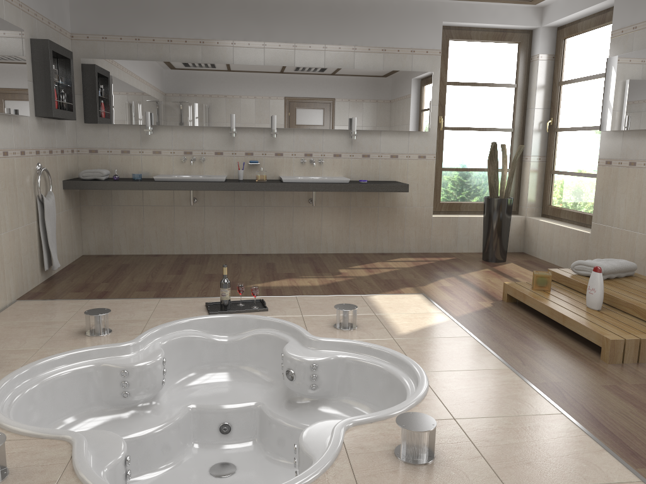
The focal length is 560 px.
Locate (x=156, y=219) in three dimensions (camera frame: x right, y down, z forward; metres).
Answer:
(-1.69, -0.23, 5.68)

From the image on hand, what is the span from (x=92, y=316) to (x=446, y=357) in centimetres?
205

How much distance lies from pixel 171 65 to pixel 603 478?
4.89m

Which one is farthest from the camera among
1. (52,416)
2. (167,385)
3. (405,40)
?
(405,40)

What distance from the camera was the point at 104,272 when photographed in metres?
4.90

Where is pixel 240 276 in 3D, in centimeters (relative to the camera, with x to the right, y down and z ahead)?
(-72, 30, 486)

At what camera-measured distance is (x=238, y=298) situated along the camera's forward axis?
4.16m

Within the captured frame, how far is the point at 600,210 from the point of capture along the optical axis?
4892 mm

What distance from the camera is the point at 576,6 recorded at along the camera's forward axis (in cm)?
524

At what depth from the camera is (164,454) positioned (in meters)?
3.07

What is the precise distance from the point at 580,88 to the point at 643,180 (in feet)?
5.02

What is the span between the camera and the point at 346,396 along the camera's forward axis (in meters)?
3.22

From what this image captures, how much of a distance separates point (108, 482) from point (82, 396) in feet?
3.77

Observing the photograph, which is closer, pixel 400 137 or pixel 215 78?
pixel 215 78

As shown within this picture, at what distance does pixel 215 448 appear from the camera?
3.28 meters

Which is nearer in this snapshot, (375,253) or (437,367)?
(437,367)

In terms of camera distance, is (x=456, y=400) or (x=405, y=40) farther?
(x=405, y=40)

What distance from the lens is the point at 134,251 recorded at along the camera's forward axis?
5.70 meters

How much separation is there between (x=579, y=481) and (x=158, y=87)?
4.84 metres

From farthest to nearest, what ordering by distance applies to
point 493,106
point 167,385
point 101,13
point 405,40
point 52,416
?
point 493,106 > point 405,40 > point 101,13 > point 167,385 > point 52,416

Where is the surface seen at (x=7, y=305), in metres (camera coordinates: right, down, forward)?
(-2.17, 0.44, 3.85)

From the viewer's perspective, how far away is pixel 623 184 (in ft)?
15.1

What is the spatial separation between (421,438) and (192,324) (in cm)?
198
